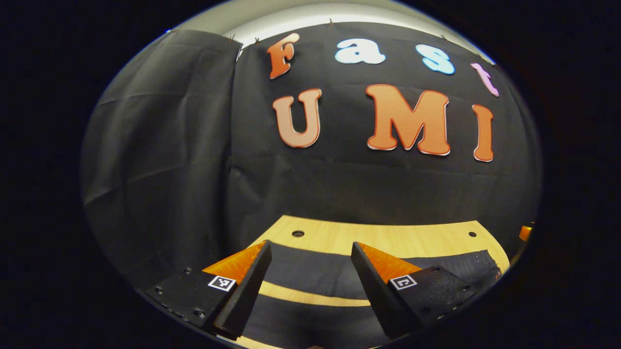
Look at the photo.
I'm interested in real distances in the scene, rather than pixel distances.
The spot at pixel <258, 217> and the spot at pixel <351, 168> sit about 0.638 meters from each other.
The spot at pixel <227, 267> and the spot at pixel <280, 230> sit about 0.569 meters from each other.
The spot at pixel <304, 235> and the spot at pixel <286, 138> sit about 0.511 meters from each other.
Looking through the camera, the spot at pixel <286, 138> is about 0.733 meters away.
